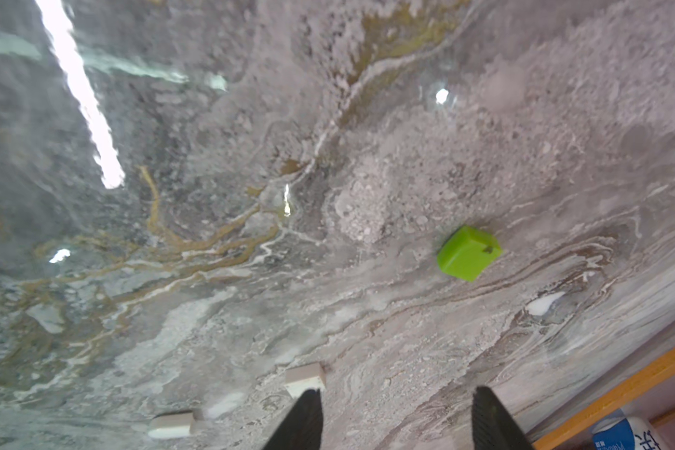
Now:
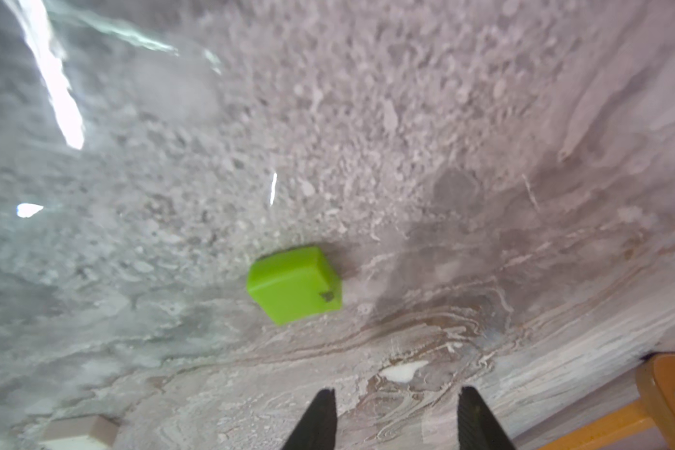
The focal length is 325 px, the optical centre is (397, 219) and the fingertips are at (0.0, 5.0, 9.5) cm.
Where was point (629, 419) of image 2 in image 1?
out of view
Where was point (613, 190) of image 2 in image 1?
out of view
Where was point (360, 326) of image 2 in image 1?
[531, 260]
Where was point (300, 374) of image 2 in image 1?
[471, 311]
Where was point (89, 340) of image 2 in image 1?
[353, 288]
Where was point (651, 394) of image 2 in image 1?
out of view
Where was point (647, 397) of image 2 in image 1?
out of view
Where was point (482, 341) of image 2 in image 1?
[610, 268]
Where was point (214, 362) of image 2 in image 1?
[420, 303]
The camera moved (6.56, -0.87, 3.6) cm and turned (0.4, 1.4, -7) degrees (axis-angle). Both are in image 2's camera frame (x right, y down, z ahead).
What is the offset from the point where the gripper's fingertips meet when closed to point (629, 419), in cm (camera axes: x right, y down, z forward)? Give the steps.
Same point in image 1: out of view, so can't triangulate
Depth by eye ≈ 16.4 cm
Right of the camera ≈ 11.7 cm
Down from the camera ≈ 9.5 cm
From the fingertips = (right, down, depth) - fingertips = (11.7, 9.5, 16.4) - (0.0, 5.0, 9.5) = (11.7, 4.5, 6.9) cm
Would closing now pinch that exact spot? no
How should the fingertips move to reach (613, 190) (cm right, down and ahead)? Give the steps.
Same point in image 1: out of view, so can't triangulate
Depth by eye ≈ 8.1 cm
Right of the camera = (x - centre x) * depth / focal length = (613 - 397) * 8.1 / 325 = 5.4 cm
Down from the camera = (y - centre y) * depth / focal length = (190 - 219) * 8.1 / 325 = -0.7 cm
From the fingertips = (right, down, depth) - fingertips = (5.4, -0.7, 8.1) - (0.0, 5.0, 9.5) = (5.4, -5.7, -1.4) cm
Would closing now pinch that exact spot? no
